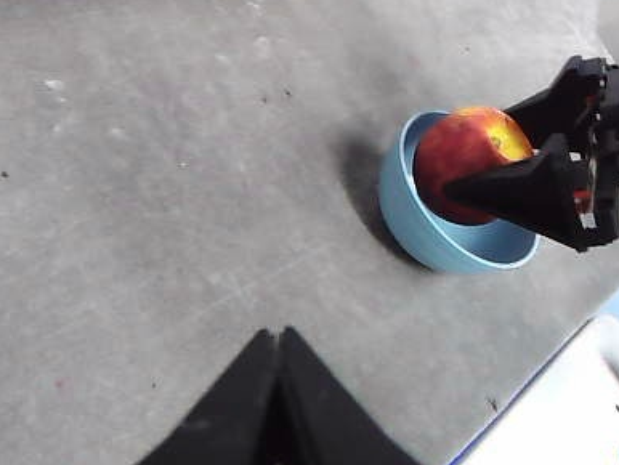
* **fingertip plane to the apple seen at (470, 146):** 33.3 centimetres
* **L/R of the apple seen at (470, 146) w.r.t. gripper:** Right
* **the bowl seen at (433, 238) depth along approach from the gripper tips:** 30.1 centimetres
